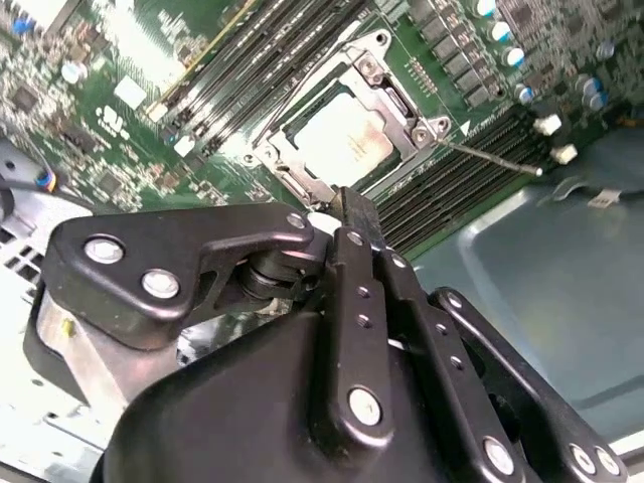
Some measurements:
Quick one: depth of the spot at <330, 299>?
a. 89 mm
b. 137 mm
a
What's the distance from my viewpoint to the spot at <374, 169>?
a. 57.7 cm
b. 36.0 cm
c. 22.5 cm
c
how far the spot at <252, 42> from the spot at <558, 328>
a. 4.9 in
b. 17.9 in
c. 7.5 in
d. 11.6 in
c
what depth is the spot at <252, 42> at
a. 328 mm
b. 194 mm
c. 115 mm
b
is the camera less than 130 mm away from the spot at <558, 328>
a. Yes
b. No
b
